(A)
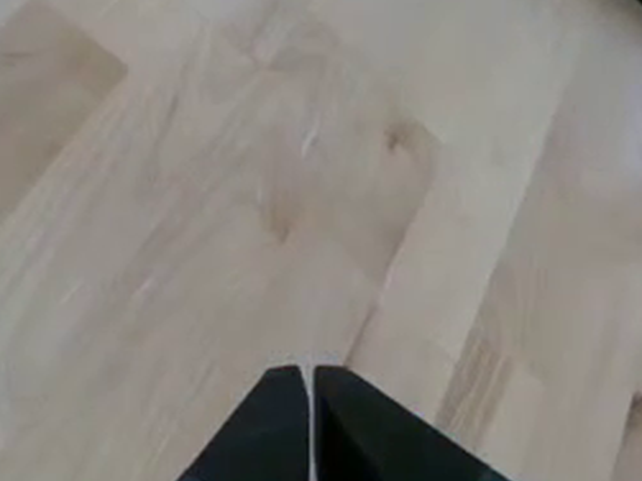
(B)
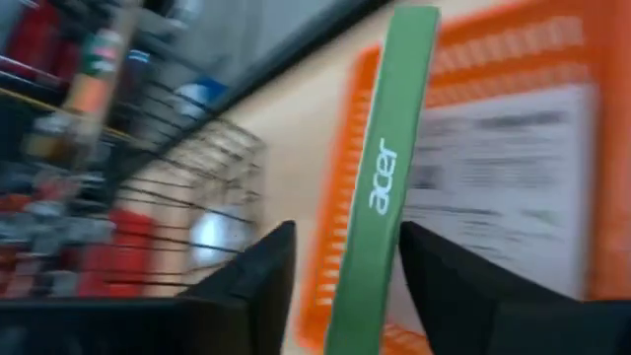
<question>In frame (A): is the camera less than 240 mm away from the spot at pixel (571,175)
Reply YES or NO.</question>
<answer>NO</answer>
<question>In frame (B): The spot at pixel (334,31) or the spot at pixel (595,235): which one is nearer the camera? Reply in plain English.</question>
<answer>The spot at pixel (595,235) is closest.</answer>
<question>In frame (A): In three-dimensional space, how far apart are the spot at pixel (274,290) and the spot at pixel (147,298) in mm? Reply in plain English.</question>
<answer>It comes to 55 mm.</answer>
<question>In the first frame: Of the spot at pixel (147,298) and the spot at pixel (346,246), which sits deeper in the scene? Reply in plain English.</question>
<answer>The spot at pixel (346,246) is further away.</answer>
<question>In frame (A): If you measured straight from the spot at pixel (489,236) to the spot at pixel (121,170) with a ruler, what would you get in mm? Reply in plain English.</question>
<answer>Around 182 mm, point to point.</answer>
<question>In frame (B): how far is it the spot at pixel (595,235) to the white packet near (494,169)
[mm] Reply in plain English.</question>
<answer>Straight line: 45 mm.</answer>
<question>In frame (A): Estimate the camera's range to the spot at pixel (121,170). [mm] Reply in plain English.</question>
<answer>Estimated at 318 mm.</answer>
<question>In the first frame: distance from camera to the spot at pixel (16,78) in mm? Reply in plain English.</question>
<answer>I'd say 308 mm.</answer>
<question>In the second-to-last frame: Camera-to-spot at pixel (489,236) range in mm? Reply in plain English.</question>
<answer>Approximately 406 mm.</answer>
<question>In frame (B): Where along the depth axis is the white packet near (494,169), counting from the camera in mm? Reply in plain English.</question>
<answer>Its depth is about 148 mm.</answer>
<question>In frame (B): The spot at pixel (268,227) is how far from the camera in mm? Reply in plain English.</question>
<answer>About 280 mm from the camera.</answer>
